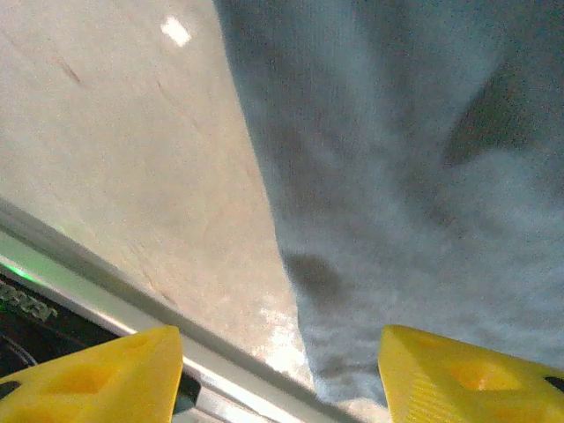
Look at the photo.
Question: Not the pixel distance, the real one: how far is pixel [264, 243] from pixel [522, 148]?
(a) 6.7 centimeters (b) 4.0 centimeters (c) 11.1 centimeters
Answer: (a)

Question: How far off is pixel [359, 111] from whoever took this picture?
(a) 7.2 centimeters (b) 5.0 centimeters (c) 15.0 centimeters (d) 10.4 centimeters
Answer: (a)

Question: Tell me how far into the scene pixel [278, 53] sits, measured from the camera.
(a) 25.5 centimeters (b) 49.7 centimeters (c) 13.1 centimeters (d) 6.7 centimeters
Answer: (d)

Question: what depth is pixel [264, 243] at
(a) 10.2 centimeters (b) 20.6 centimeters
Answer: (a)

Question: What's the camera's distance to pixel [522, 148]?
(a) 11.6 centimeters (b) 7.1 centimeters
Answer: (b)

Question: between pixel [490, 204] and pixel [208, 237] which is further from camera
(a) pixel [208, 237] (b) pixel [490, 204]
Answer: (a)

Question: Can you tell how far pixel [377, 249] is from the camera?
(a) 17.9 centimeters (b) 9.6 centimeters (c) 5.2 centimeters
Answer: (b)

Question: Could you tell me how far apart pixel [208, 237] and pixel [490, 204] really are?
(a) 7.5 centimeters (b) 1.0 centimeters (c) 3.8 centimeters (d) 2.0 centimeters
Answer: (a)

